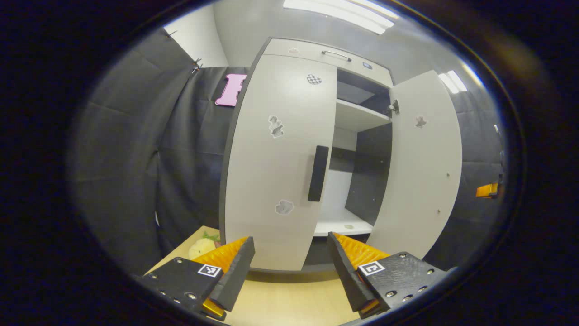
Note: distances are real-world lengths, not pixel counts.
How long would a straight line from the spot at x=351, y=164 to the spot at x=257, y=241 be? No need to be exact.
602 millimetres
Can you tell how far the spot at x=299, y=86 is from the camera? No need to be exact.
375 millimetres
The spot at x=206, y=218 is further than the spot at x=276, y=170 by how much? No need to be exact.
450 millimetres
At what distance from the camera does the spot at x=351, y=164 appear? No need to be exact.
708 millimetres
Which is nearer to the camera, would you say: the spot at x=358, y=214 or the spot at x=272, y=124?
the spot at x=272, y=124
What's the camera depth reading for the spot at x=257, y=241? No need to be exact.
373 millimetres
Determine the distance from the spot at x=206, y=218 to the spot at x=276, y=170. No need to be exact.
808 millimetres
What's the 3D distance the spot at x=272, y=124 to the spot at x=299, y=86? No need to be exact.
164 millimetres
